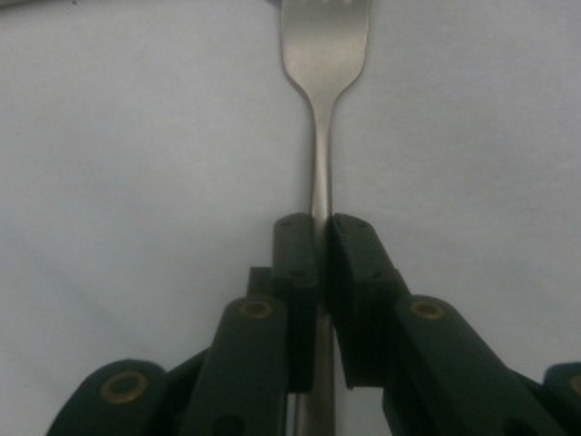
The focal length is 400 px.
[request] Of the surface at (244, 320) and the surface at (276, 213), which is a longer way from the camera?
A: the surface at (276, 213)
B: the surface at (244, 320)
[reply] A
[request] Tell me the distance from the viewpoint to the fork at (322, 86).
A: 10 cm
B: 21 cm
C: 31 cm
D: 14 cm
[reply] A
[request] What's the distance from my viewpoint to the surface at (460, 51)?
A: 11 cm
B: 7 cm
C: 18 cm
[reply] A
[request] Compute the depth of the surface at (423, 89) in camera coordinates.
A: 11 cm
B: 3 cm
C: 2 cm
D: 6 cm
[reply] A
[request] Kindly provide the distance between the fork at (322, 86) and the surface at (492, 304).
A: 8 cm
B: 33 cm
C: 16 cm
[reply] A
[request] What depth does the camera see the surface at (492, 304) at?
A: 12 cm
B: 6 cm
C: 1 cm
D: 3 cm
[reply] A
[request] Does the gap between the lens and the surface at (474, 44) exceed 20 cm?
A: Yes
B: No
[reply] B
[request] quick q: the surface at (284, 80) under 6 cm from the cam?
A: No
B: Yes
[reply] A
